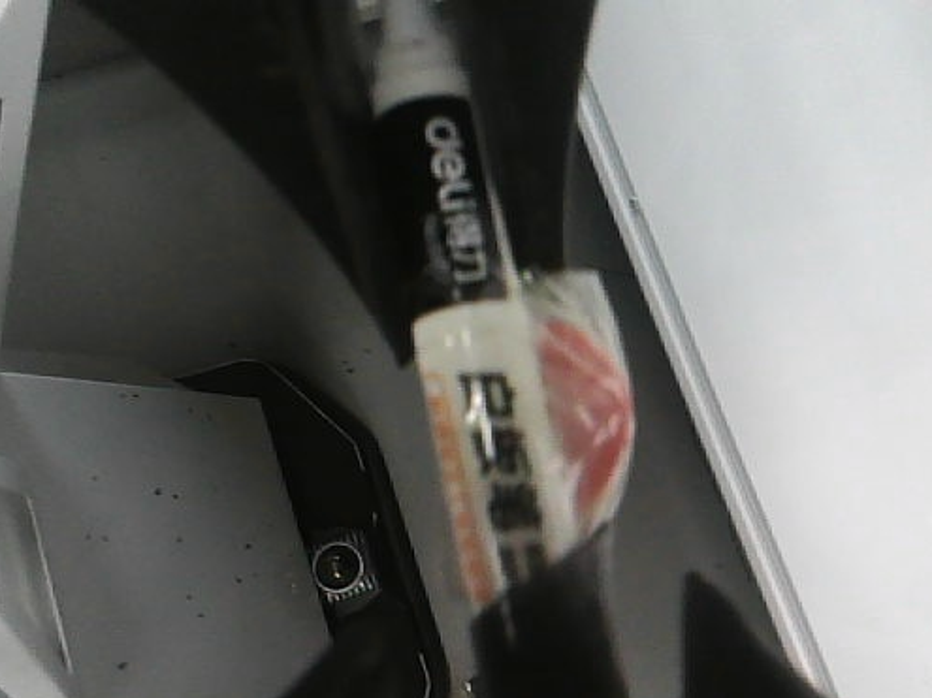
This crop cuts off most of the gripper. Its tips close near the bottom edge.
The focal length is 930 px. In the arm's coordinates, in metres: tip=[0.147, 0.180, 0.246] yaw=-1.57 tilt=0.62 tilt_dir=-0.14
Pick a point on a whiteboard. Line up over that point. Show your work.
Whiteboard: at (874, 198)
Going straight down, the gripper lands at: (551, 684)
Gap right in the image ~ 0.150 m
Gap up in the image ~ 0.176 m
Image right, in the arm's axes = (cos(yaw), sin(yaw)) = (cos(-1.57), sin(-1.57)) = (0.001, -1.000)
Image up, in the arm's axes = (-sin(yaw), cos(yaw)) = (1.000, 0.001)
Move = gap right * image right + gap up * image up = 0.150 * (0.001, -1.000) + 0.176 * (1.000, 0.001) = (0.176, -0.150) m
Goal = tip + move = (0.147, 0.180) + (0.176, -0.150) = (0.323, 0.030) m
Distance to move = sqrt(0.176**2 + (-0.150)**2) = 0.231 m
Lined up to begin with (within 0.02 m)? 0.231 >= 0.02, so no
